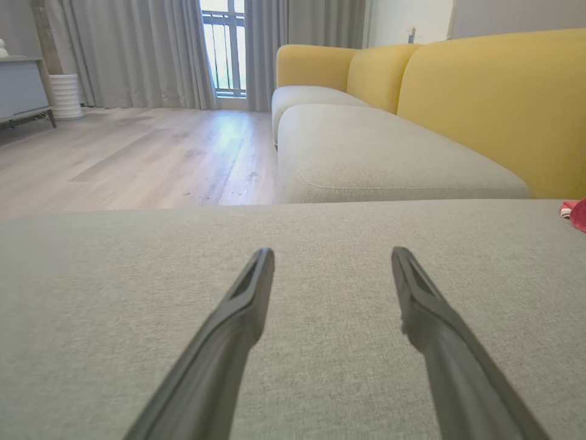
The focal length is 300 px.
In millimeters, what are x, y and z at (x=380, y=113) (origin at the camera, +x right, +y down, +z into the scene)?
(366, -446, 1226)

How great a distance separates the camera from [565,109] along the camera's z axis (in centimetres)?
56.6

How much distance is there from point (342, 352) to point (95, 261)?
0.228 meters

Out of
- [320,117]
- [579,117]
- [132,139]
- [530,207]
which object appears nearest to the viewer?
[530,207]

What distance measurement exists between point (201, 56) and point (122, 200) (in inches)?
101.24

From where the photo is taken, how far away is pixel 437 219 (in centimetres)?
34.2

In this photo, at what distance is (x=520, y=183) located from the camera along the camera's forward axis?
0.606m

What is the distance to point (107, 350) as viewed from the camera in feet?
0.619

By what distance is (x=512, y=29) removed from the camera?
1101 mm

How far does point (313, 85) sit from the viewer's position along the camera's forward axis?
2357 mm

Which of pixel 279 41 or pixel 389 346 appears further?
pixel 279 41

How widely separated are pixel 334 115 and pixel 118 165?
4.066ft

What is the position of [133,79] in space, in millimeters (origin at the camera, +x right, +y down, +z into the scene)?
(-1653, -1461, 3338)

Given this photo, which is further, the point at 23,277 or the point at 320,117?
the point at 320,117

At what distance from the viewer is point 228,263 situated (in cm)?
26.3

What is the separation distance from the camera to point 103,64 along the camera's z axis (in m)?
3.241

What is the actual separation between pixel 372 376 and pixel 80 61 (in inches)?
160.44
